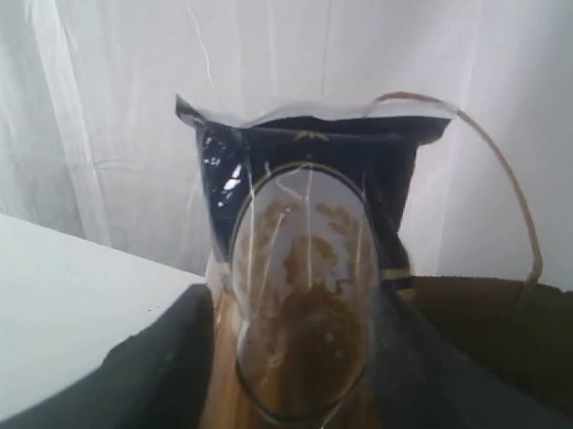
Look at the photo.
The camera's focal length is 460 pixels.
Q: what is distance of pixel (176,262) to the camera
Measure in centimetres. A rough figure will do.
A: Approximately 76 cm
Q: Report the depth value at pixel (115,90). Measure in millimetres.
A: Approximately 654 mm
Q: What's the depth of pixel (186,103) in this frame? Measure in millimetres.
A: Approximately 608 mm
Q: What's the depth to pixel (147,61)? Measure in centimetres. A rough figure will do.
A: Approximately 61 cm
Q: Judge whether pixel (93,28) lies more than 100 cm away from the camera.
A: No
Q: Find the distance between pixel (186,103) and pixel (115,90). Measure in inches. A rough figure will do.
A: Approximately 5 in
